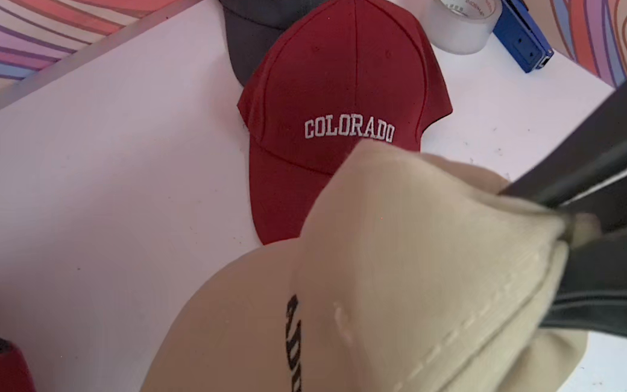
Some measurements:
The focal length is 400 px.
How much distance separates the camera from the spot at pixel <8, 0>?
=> 40.8 cm
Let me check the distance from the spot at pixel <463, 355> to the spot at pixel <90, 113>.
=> 42.9 cm
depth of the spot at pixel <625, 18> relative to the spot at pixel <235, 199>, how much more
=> 13.7 cm
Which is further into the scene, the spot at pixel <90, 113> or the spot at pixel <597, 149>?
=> The spot at pixel <90, 113>
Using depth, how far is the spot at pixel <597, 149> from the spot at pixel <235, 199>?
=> 32.4 cm
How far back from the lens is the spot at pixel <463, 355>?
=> 7.5 cm
